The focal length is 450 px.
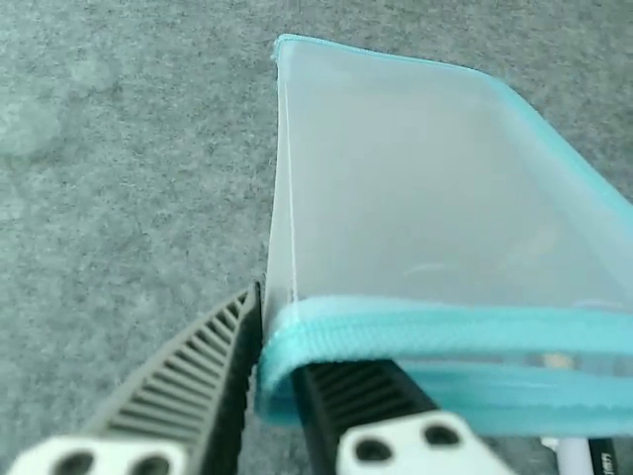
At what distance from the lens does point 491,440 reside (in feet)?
0.597

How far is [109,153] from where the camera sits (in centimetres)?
22.6

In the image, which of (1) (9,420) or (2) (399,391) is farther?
(1) (9,420)

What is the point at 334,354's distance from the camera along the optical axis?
0.096 m

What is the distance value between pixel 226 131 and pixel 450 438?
0.201 m

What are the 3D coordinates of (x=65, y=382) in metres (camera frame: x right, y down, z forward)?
(-0.099, 0.056, 0.177)

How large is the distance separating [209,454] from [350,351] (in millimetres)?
36

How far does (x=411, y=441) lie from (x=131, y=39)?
0.892ft

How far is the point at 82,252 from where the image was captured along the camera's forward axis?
202 mm

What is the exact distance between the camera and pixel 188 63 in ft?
0.847

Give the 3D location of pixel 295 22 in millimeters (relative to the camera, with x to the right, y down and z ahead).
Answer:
(-12, -137, 283)

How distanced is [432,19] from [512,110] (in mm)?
88

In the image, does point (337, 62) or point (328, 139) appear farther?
point (337, 62)

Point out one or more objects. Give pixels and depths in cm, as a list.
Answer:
- pouch (425, 177): 22.0 cm

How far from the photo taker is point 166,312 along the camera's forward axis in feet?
0.634

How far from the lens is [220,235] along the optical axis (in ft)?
0.695

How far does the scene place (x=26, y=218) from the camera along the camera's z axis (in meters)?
0.207

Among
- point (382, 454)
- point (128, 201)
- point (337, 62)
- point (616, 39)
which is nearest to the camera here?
point (382, 454)
